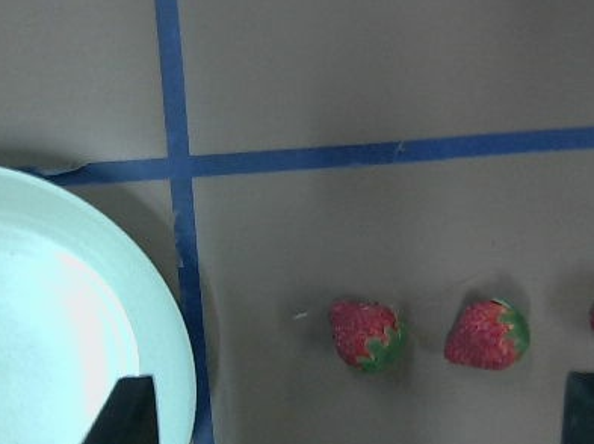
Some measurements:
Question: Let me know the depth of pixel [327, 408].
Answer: 337 mm.

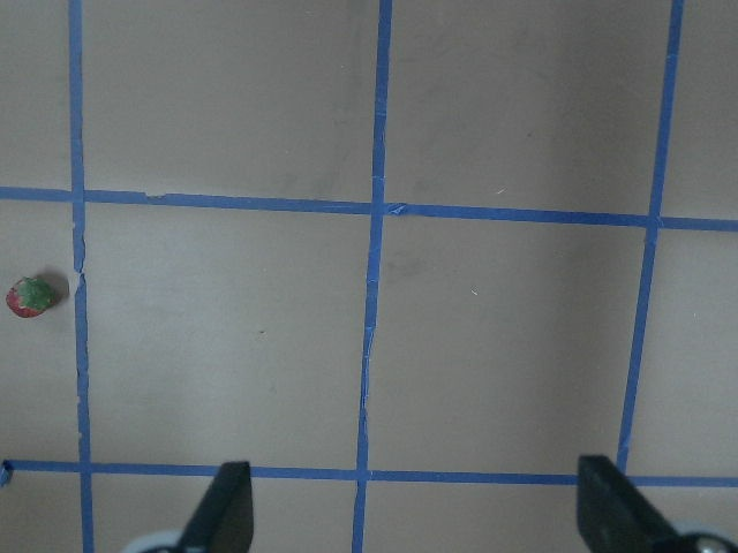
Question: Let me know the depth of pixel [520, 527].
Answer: 494 mm.

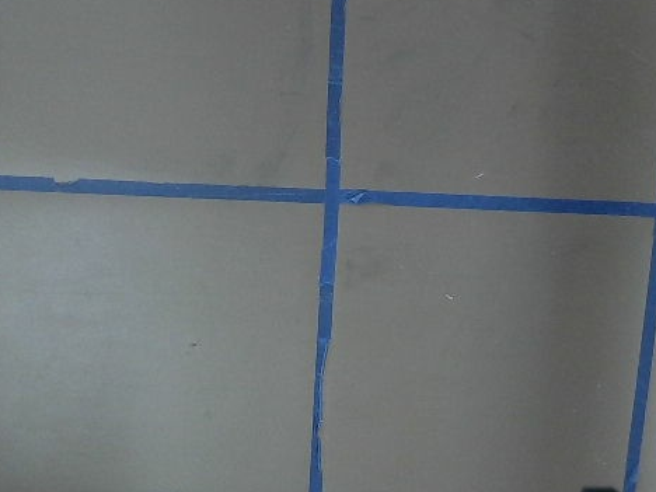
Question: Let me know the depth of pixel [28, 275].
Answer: 447 mm.

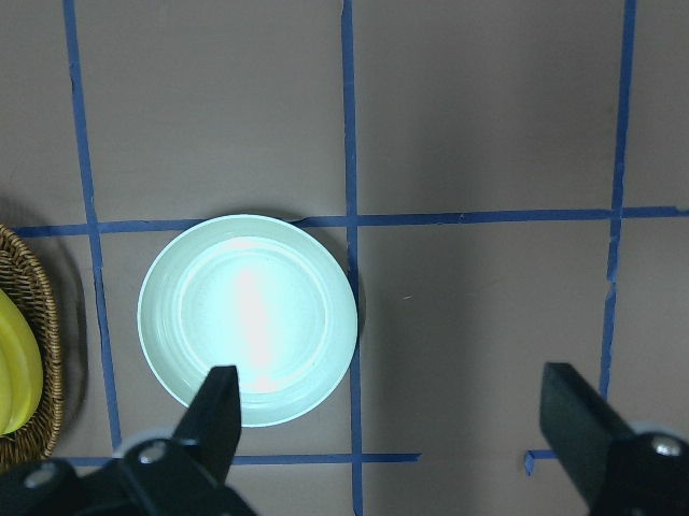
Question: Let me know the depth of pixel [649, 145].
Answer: 442 mm.

